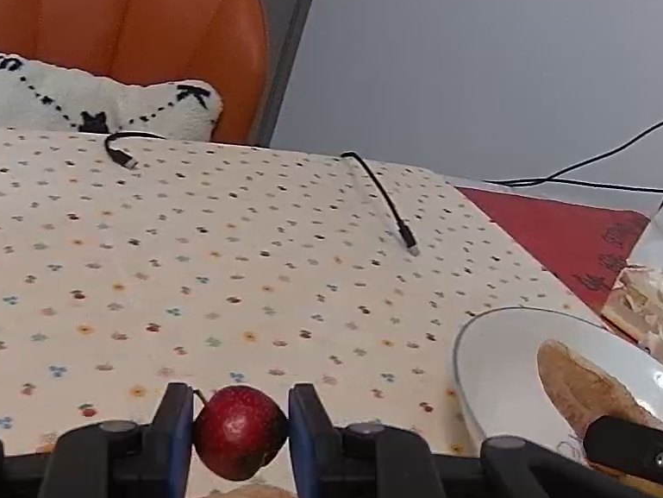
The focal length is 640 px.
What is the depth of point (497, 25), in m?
1.180
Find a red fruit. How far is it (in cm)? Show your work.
Location: (239, 431)
Edge pixels: (205, 464), (271, 398)
Size in pixels = sqrt((271 - 205)**2 + (464 - 398)**2) = 93 px
Actual size ~ 2.0 cm
Distance from the camera = focal length * actual size / size in pixels = 640 * 2.0 / 93 = 13.8 cm
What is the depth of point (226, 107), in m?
0.904
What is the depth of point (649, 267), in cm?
46.0
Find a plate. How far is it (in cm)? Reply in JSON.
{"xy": [502, 393], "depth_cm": 33.2}
